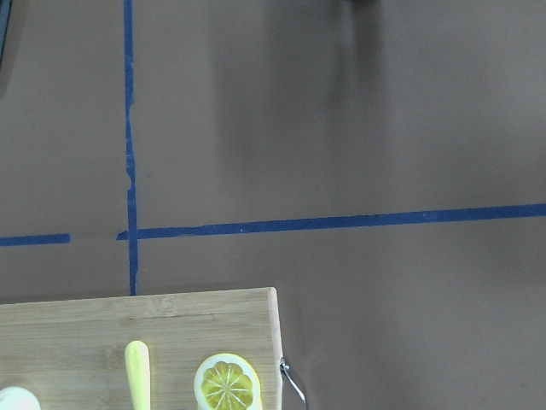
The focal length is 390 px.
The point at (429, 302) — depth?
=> 33.2 cm
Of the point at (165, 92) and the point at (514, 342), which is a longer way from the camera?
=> The point at (165, 92)
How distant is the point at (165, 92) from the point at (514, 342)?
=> 38.5 cm
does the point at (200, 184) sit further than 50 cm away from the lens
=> No
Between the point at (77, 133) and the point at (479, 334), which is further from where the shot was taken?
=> The point at (77, 133)
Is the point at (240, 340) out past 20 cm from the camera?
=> Yes
